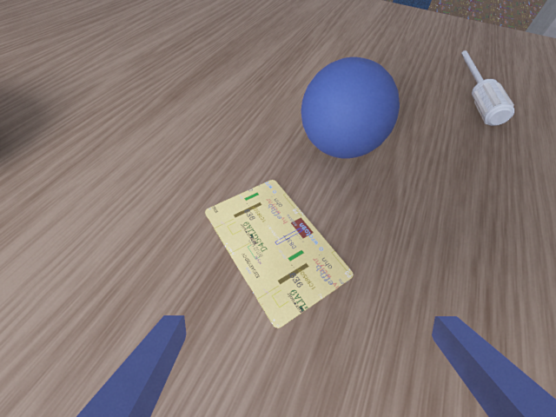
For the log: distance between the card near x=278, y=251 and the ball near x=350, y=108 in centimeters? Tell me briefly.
Roughly 9.6 cm.
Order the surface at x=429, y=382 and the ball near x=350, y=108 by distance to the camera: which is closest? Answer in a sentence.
Pretty sure it's the surface at x=429, y=382.
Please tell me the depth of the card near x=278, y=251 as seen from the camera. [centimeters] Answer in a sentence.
I'd estimate 16.4 cm.
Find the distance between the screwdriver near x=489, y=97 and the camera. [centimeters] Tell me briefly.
24.5 cm from the camera.
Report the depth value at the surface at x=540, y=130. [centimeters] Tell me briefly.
Roughly 25.1 cm.
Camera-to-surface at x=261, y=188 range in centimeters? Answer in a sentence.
It's 19.2 cm away.
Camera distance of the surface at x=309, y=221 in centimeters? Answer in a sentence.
Its depth is about 17.9 cm.
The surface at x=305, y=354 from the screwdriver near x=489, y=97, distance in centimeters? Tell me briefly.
Looks like 26.7 cm.
